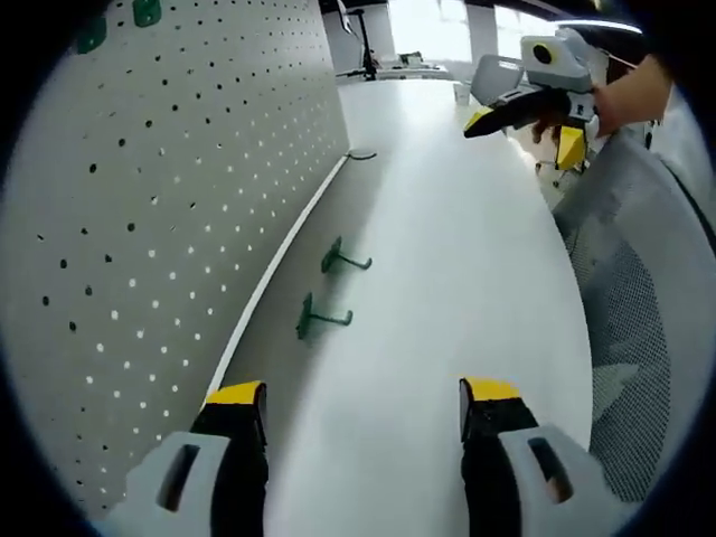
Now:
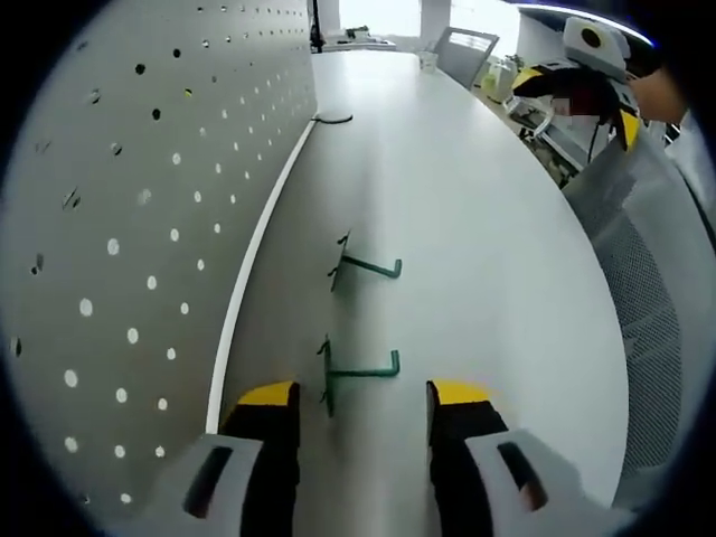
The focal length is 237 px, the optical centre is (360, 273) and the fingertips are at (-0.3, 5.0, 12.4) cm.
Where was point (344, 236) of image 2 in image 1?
[337, 238]
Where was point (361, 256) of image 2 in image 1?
[347, 255]
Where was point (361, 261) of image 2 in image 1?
[346, 257]
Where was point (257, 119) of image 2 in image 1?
[276, 155]
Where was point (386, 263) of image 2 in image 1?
[362, 259]
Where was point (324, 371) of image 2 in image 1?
[303, 313]
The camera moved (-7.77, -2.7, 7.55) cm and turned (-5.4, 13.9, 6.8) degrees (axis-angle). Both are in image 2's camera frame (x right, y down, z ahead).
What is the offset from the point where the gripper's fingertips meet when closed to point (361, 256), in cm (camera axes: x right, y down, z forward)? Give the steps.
Same point in image 1: (347, 255)
Lens distortion: small
Without the rotation = (347, 255) rotated by (5.4, -13.9, -6.8) degrees = (283, 236)
Disparity in x = 283 − 361 = -78 px
Pixels from centre = 283 − 360 = -77 px
Depth = (focal length × move right − pixels from centre × move ahead) / disparity = (237 × (-7.77) − (-77) × 7.55) / (-78) = (-1841.49 − (-581.35)) / (-78) = -1260.14 / (-78) = 16.2 cm
Right of the camera = (x − centre x) × depth / focal length = (361 − 360) × 16.2 / 237 = 0.1 cm
Down from the camera = (y − centre y) × depth / focal length = (256 − 273) × 16.2 / 237 = -1.2 cm
Offset = (right, down, depth) − fingertips = (0.1, -1.2, 16.2) − (-0.3, 5.0, 12.4) = (0.4, -6.2, 3.8) cm
Between the fingers? no
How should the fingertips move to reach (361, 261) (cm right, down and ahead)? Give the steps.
Same point in image 1: (346, 257)
Lens distortion: small
Without the rotation = (346, 257) rotated by (5.4, -13.9, -6.8) degrees = (283, 238)
Disparity in x = 283 − 361 = -78 px
Pixels from centre = 283 − 360 = -77 px
Depth = (focal length × move right − pixels from centre × move ahead) / disparity = (237 × (-7.77) − (-77) × 7.55) / (-78) = (-1841.49 − (-581.35)) / (-78) = -1260.14 / (-78) = 16.2 cm
Right of the camera = (x − centre x) × depth / focal length = (361 − 360) × 16.2 / 237 = 0.1 cm
Down from the camera = (y − centre y) × depth / focal length = (261 − 273) × 16.2 / 237 = -0.8 cm
Offset = (right, down, depth) − fingertips = (0.1, -0.8, 16.2) − (-0.3, 5.0, 12.4) = (0.4, -5.8, 3.8) cm
Between the fingers? no
